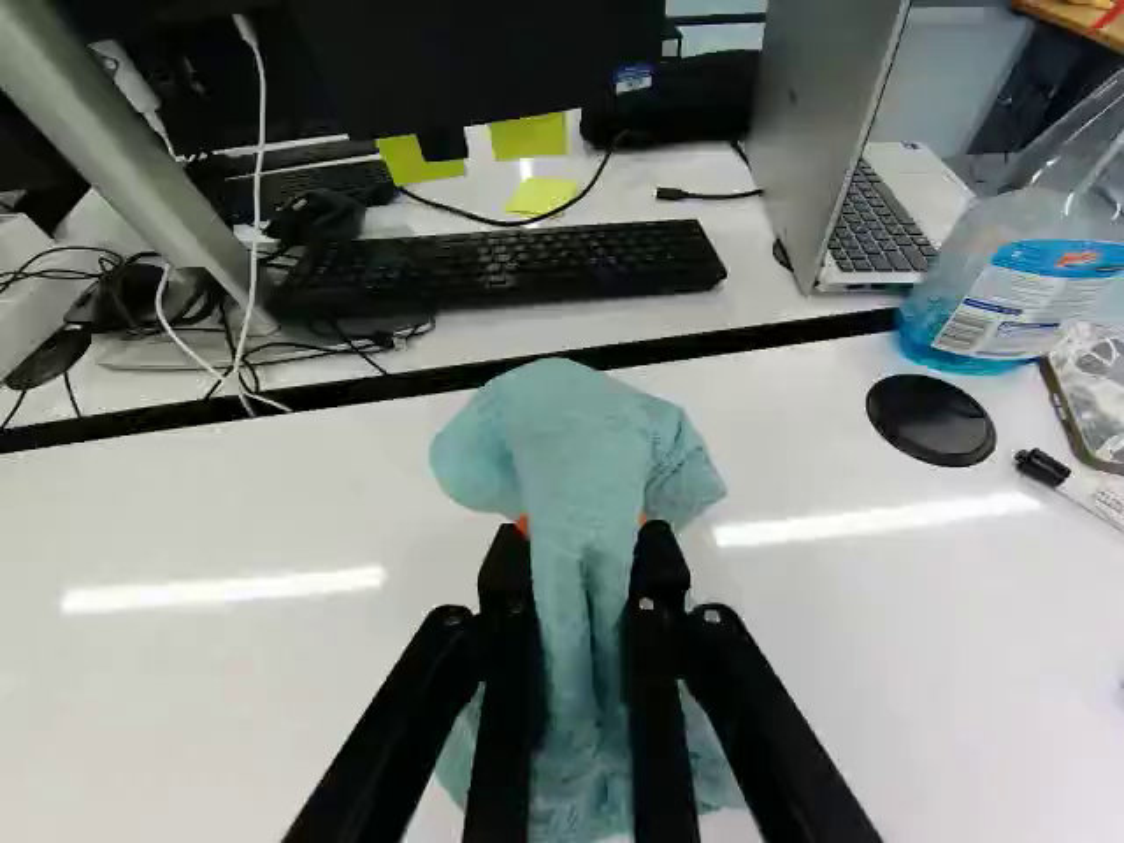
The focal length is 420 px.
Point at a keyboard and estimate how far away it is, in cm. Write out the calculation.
Position in the image: (396, 276)
Endpoints: (280, 285), (716, 251)
Span in pixels = sqrt((716 - 280)^2 + (285 - 251)^2) = 437 px
Real span: about 42.8 cm
Distance = focal length * real span / span in pixels = 420 * 42.8 / 437 = 41.1 cm
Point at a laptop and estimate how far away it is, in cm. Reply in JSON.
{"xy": [864, 211], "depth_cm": 44.6}
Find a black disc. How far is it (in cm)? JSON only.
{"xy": [931, 420], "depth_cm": 31.5}
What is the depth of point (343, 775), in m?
0.085
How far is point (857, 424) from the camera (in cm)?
32.0
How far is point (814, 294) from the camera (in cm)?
40.2
